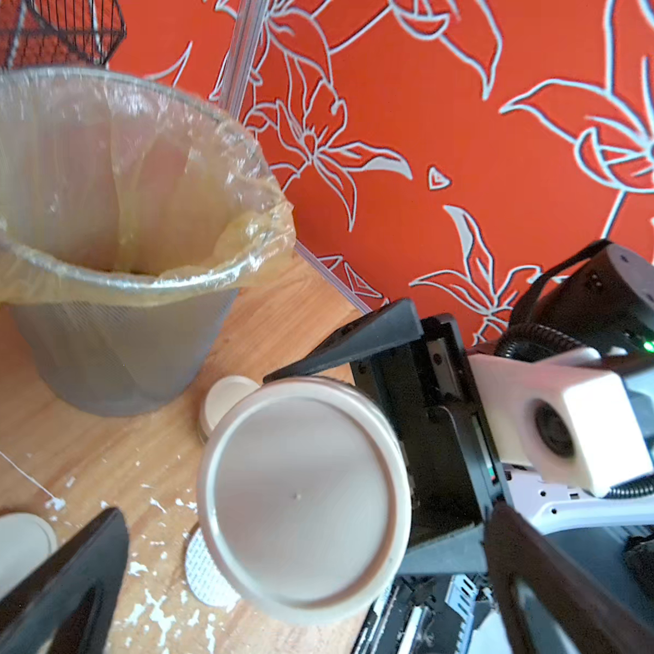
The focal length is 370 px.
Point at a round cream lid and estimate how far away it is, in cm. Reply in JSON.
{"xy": [302, 473], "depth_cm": 12.9}
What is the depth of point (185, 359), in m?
0.419
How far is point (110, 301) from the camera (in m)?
0.263
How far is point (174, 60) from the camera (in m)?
0.625
